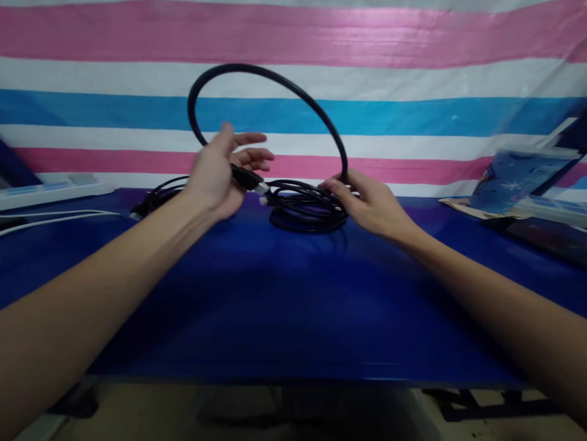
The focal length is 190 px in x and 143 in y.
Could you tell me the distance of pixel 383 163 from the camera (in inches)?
16.03

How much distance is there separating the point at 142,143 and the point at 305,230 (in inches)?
17.71

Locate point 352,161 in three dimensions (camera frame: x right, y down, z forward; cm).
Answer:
(13.1, -17.3, 41.6)

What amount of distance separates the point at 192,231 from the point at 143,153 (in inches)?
17.29

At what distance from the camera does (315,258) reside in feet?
1.054

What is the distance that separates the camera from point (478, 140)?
36.9cm

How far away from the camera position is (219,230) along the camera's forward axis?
14.39 inches

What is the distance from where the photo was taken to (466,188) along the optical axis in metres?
0.476

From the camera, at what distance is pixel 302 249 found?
0.330 m

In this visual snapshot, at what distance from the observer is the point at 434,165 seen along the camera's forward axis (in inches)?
15.74

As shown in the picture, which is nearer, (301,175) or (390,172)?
(390,172)

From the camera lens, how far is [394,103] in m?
0.344

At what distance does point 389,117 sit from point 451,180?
245 mm

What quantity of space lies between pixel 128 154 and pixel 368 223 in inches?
22.11

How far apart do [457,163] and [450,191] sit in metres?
0.113

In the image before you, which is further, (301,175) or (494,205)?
(301,175)

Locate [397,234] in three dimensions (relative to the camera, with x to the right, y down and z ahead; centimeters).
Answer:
(10.1, 1.8, 18.2)

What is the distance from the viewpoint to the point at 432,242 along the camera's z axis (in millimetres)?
170

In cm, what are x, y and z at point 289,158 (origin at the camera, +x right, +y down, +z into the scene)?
(-1.0, -22.7, 53.2)

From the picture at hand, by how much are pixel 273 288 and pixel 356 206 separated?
226 mm
